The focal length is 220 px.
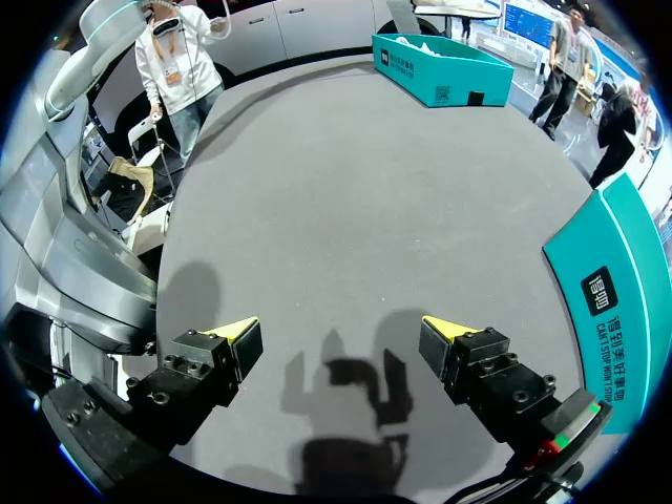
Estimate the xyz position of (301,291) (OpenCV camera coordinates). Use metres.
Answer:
(-0.046, 0.060, 0.259)

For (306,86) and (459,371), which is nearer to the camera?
(459,371)

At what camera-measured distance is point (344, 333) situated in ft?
0.749

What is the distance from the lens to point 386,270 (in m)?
0.259

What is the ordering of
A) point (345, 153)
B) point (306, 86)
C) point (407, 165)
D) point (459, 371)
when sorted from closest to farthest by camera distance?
point (459, 371) → point (407, 165) → point (345, 153) → point (306, 86)

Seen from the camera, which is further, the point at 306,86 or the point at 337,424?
the point at 306,86

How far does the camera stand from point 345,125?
420mm

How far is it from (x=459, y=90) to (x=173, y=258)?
0.708 meters

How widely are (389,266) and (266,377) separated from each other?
197 mm

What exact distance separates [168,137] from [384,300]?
2.959m

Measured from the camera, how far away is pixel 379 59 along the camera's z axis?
540mm

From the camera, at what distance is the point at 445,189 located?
30.7 cm

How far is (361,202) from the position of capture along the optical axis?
313mm

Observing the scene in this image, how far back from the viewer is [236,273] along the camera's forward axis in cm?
28.2

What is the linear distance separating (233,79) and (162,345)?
2.597m

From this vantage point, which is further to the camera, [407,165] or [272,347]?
[407,165]

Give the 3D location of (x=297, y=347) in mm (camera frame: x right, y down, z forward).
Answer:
(-48, 118, 226)

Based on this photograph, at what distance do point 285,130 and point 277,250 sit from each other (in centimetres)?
29.9

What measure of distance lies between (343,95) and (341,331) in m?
0.561

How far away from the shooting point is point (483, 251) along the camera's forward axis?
0.251 meters

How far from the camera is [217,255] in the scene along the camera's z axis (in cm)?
30.0

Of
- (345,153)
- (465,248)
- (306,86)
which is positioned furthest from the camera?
(306,86)

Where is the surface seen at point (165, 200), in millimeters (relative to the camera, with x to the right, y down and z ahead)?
(-1573, -372, 1523)
